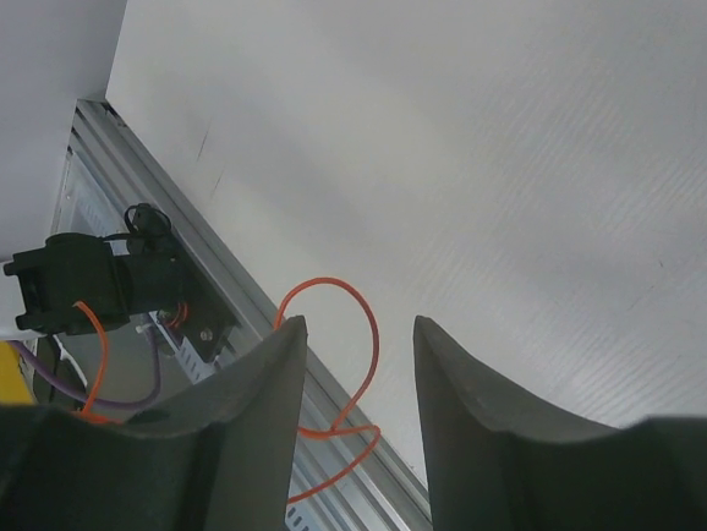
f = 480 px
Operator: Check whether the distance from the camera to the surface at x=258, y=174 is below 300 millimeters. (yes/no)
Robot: No
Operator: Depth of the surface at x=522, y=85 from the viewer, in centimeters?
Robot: Approx. 28.1 centimeters
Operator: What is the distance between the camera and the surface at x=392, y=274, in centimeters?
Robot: Approx. 35.1 centimeters
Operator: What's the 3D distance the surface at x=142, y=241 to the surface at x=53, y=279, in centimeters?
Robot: Approx. 13.9 centimeters
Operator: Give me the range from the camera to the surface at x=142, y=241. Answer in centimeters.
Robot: Approx. 53.4 centimeters
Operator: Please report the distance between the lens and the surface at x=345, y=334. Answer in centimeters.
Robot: Approx. 38.6 centimeters
